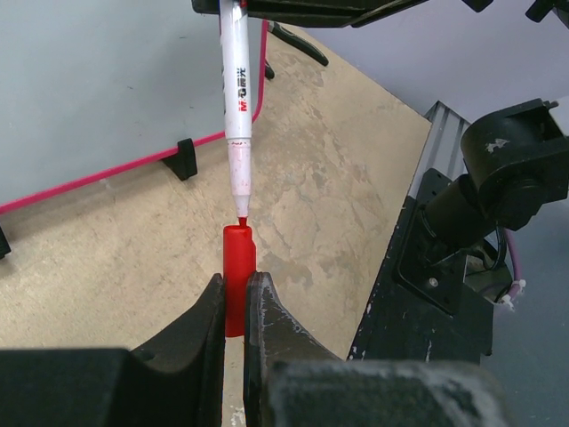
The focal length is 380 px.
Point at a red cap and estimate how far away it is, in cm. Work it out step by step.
Location: (238, 248)
Edge pixels: (239, 225), (239, 335)
Apparent span = 335 − 225 = 110 px
Actual span ≈ 3.9 cm
Depth = focal length × actual span / apparent span = 380 × 3.9 / 110 = 13.5 cm
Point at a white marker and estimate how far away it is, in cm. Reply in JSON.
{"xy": [236, 107], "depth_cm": 13.8}
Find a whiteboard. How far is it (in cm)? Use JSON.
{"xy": [87, 88], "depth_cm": 24.1}
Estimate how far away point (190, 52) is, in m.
0.284
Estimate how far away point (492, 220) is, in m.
0.343
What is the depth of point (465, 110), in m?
0.622
